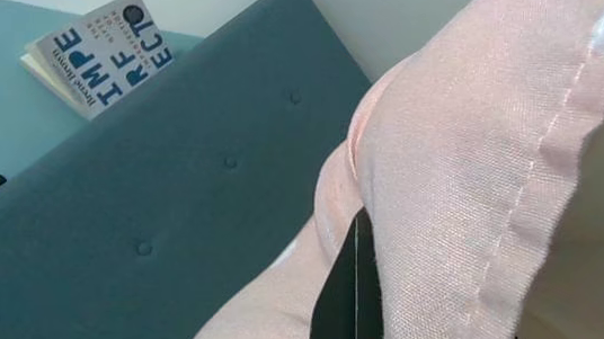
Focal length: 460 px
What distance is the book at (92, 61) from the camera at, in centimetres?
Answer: 70.1 centimetres
